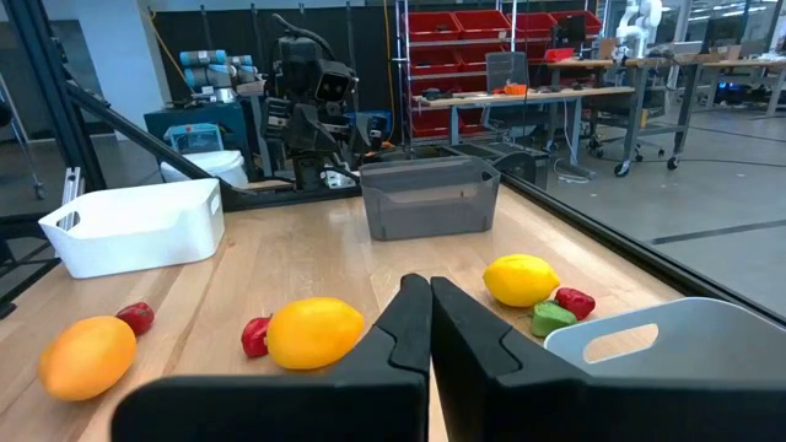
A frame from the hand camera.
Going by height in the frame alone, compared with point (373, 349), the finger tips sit higher.
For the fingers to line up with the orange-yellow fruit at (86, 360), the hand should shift 24.6 centimetres to the left.
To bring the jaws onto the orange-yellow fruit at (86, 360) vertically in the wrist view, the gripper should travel 14.7 centimetres down.
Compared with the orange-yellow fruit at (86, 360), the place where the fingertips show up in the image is higher.
